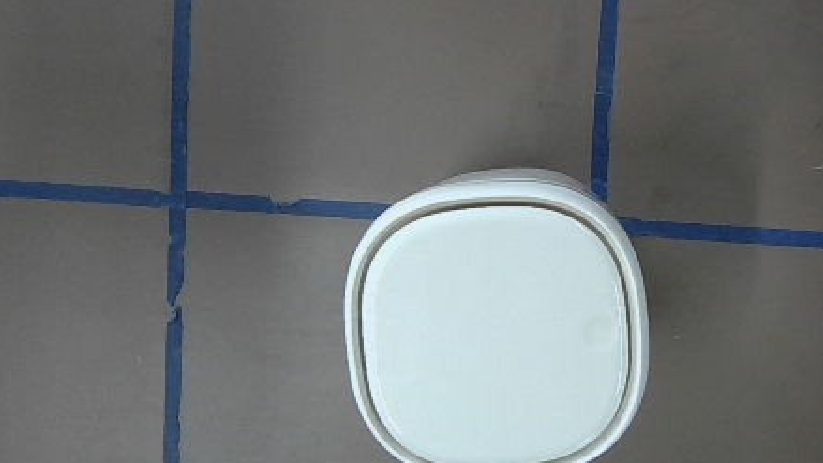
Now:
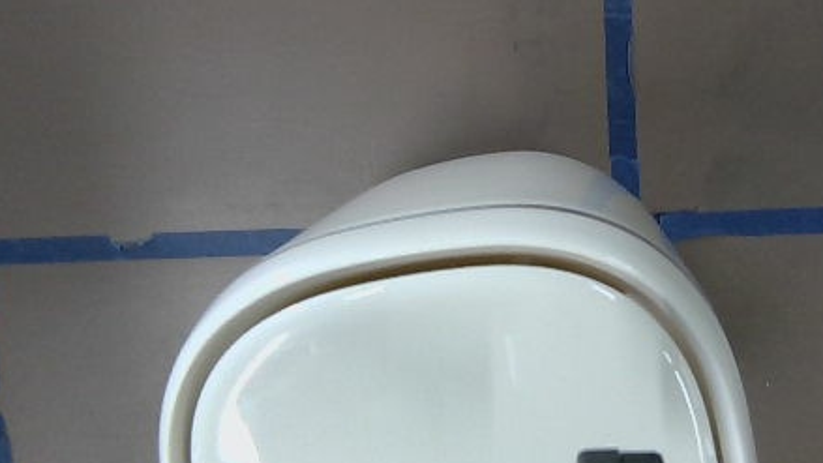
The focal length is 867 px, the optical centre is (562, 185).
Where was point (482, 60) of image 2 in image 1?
[518, 112]
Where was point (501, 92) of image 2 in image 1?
[527, 133]
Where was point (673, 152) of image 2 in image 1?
[630, 181]
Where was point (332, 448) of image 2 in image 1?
[435, 294]
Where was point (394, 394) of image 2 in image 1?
[470, 268]
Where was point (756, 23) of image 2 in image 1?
[687, 107]
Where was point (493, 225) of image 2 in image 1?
[529, 189]
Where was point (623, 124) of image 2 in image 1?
[600, 160]
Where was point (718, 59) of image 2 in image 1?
[662, 126]
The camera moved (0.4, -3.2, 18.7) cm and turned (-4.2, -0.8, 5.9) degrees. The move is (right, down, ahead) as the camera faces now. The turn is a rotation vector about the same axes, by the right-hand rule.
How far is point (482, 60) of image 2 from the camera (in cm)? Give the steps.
Same point in image 1: (518, 112)
Lens distortion: small
With the camera's turn undone = (518, 112) rotated by (4.2, 0.8, -5.9) degrees = (519, 52)
Parallax in x = 519 - 482 = 37 px
Pixels from centre = 519 - 562 = -43 px
Depth = (focal length * move right - pixels from centre * move ahead) / parallax = (867 * 0.4 - (-43) * 18.7) / 37 = (346.8 - (-804.1)) / 37 = 1150.9 / 37 = 31.1 cm
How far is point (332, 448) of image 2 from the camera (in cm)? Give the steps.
Same point in image 1: (435, 294)
Lens distortion: small
With the camera's turn undone = (435, 294) rotated by (4.2, 0.8, -5.9) degrees = (457, 242)
Parallax in y = 242 - 448 = -206 px
Pixels from centre = 242 - 185 = 57 px
Depth = (focal length * move down - pixels from centre * move ahead) / parallax = (867 * (-3.2) - 57 * 18.7) / (-206) = (-2774.4 - 1065.9) / (-206) = -3840.3 / (-206) = 18.6 cm
